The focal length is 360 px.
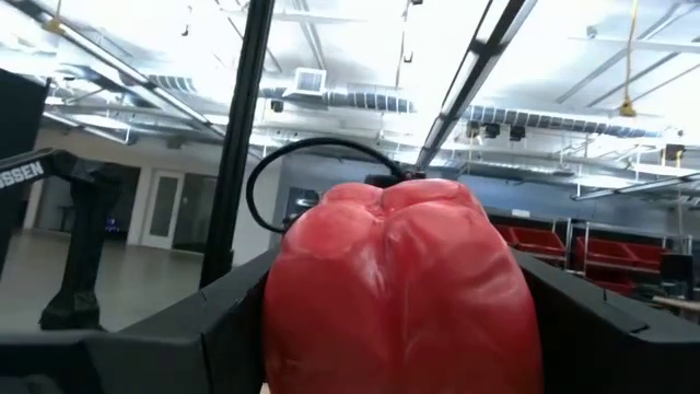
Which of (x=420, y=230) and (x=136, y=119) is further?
(x=136, y=119)

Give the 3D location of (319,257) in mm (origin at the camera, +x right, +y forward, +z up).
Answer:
(-7, 75, -13)

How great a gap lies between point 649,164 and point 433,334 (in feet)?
18.843

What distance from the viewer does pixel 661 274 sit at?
3543mm

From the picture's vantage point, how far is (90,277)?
0.639 meters

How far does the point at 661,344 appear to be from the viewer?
5.3 cm

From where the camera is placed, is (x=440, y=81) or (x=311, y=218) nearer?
(x=311, y=218)

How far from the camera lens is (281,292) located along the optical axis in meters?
0.075

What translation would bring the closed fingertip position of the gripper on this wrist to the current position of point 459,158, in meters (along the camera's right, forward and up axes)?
(1.547, 4.940, 0.600)

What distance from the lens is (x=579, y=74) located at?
3494mm

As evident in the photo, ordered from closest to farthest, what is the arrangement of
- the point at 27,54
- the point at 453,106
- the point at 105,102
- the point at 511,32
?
the point at 511,32
the point at 453,106
the point at 27,54
the point at 105,102

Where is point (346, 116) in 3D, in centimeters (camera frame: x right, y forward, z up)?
(-6.6, 476.9, 110.9)

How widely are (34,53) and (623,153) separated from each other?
7.185m

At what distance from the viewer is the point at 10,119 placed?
1.560 meters

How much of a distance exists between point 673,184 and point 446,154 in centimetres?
283.7

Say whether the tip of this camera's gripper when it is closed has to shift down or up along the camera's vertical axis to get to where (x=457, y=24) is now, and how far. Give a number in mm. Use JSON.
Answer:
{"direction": "up", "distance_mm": 1527}

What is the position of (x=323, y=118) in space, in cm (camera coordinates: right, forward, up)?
(-38.5, 489.4, 110.8)

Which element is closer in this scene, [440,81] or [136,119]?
[440,81]

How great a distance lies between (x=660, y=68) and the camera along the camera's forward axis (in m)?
3.262

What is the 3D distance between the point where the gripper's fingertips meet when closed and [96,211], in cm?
71.4

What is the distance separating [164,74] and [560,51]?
13.663 feet

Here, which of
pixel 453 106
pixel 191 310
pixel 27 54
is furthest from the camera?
pixel 27 54

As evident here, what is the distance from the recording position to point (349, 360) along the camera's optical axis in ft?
0.231

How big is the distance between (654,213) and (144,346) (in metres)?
6.198

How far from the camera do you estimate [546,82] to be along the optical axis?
3.678 m

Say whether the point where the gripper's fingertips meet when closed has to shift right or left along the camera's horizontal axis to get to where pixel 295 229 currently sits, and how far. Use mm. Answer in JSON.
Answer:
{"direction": "left", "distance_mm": 23}

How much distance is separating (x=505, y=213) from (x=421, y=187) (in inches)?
188.66
